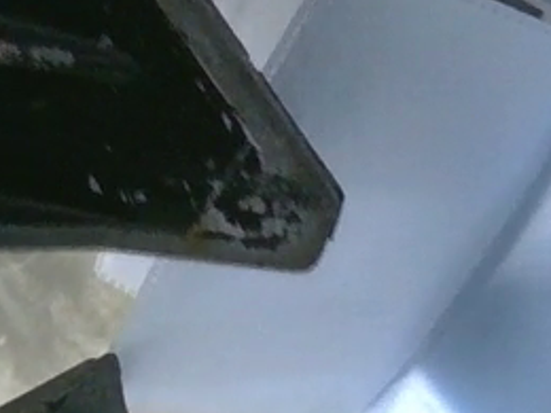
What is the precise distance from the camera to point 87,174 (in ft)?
0.36

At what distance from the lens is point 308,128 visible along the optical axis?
0.13 m

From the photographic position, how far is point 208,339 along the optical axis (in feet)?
0.50

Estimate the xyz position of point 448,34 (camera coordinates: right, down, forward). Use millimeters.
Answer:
(24, -23, 125)

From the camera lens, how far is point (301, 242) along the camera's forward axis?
12.0 centimetres

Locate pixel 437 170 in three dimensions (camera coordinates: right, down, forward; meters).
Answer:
(0.025, -0.005, 0.141)

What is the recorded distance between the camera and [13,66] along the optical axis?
0.10 metres

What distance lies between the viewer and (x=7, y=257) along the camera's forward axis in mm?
269

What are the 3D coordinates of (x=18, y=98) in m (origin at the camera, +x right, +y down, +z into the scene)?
(-0.028, -0.012, 0.105)

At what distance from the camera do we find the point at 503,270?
15.9 centimetres

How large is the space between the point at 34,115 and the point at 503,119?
70 mm

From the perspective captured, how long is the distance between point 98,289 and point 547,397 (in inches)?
5.03

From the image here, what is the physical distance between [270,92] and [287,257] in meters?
0.02

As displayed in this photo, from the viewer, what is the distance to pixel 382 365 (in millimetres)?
174

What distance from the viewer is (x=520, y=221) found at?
0.511 feet

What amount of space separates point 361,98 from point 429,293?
5.0 cm
